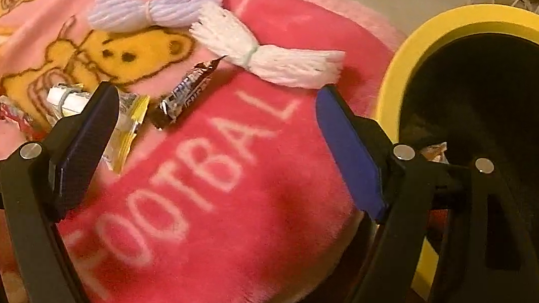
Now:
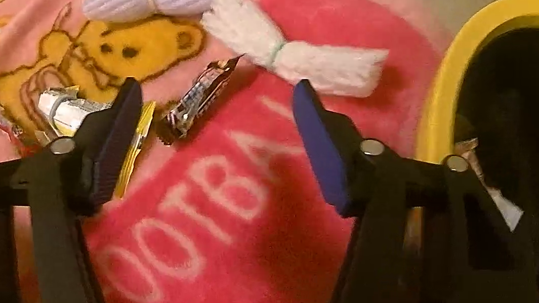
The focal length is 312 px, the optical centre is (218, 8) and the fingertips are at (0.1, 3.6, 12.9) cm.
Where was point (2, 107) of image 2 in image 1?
[12, 101]
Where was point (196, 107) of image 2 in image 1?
[184, 98]
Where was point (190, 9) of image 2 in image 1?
[181, 21]
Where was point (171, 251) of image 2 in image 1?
[160, 216]
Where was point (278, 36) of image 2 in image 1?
[253, 41]
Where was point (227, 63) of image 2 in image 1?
[211, 64]
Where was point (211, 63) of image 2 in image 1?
[197, 64]
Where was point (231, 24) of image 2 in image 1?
[214, 32]
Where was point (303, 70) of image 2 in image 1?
[271, 67]
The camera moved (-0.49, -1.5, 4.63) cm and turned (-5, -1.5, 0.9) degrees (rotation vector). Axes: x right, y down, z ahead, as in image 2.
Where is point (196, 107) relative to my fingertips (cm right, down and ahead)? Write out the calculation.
Match in image 1: (184, 98)
Lens distortion: small
With the camera's turn undone = (184, 98) rotated by (5, 1.5, -0.9) degrees = (194, 69)
Parallax in y = 69 - 107 = -38 px
Pixels from centre = 69 - 8 = 61 px
Depth = (focal length * move down - pixels from centre * move ahead) / parallax = (312 * (-1.5) - 61 * 4.63) / (-38) = (-468 - 282.43) / (-38) = -750.43 / (-38) = 19.7 cm
Right of the camera: about -1.4 cm
Down from the camera: about 6.5 cm
From the fingertips = (right, down, depth) - fingertips = (-1.4, 6.5, 19.7) - (0.1, 3.6, 12.9) = (-1.5, 2.9, 6.8) cm
Would closing now pinch that exact spot? no
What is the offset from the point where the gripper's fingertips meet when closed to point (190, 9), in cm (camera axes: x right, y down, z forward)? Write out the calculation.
Match in image 1: (181, 21)
Lens distortion: small
With the camera's turn undone = (181, 21) rotated by (5, 1.5, -0.9) degrees = (189, -6)
Parallax in y = -6 - 9 = -15 px
Pixels from centre = -6 - 8 = -14 px
Depth = (focal length * move down - pixels from centre * move ahead) / parallax = (312 * (-1.5) - (-14) * 4.63) / (-15) = (-468 - (-64.82)) / (-15) = -403.18 / (-15) = 26.9 cm
Right of the camera = (x - centre x) * depth / focal length = (190 - 218) * 26.9 / 312 = -2.4 cm
Down from the camera = (y - centre y) * depth / focal length = (9 - 8) * 26.9 / 312 = 0.1 cm
From the fingertips = (right, down, depth) - fingertips = (-2.4, 0.1, 26.9) - (0.1, 3.6, 12.9) = (-2.5, -3.5, 14.0) cm
Would closing now pinch that exact spot? no
